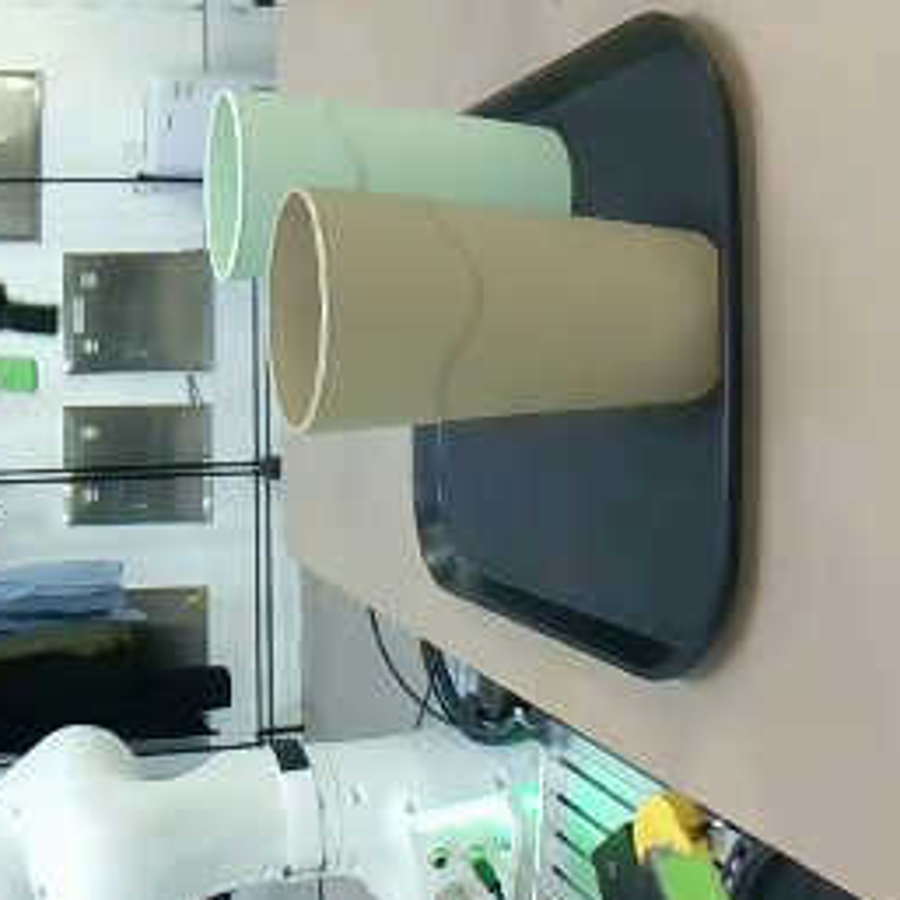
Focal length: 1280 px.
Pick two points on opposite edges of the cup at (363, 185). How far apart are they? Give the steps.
True span ~ 17.2 cm
Edges: (204, 185), (572, 185)
Span in the image = 572 - 204 = 368 px
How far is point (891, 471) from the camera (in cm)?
36.0
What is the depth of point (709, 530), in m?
0.459
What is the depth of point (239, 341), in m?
4.609
